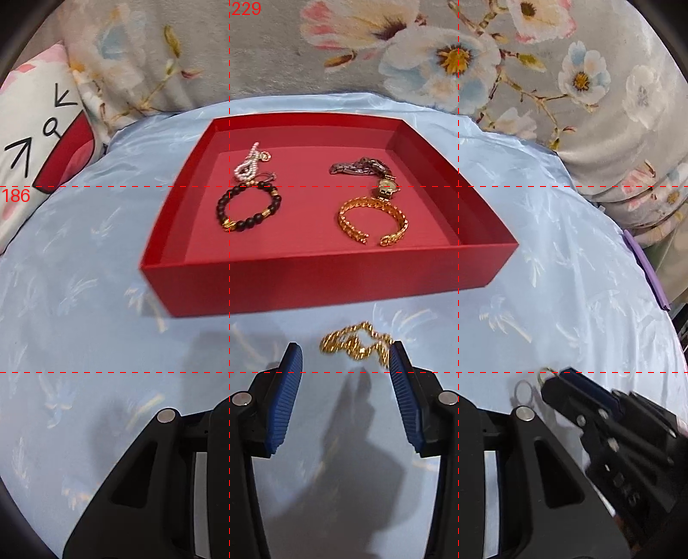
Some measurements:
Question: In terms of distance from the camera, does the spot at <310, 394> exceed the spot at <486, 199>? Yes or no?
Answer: no

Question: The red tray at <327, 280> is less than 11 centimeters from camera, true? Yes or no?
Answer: no

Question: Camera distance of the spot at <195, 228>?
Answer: 19.1 centimeters from the camera.

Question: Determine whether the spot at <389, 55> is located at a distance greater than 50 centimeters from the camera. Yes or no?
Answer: no

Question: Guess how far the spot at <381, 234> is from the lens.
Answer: The spot at <381, 234> sits about 21.6 centimeters away.

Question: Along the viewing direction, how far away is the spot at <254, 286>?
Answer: That's 13.4 centimeters.

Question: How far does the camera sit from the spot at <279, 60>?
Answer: It's about 31.3 centimeters away.

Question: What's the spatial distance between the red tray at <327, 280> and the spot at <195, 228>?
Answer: Straight line: 13.0 centimeters.

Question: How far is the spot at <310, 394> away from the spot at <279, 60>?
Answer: It's about 46.4 centimeters.

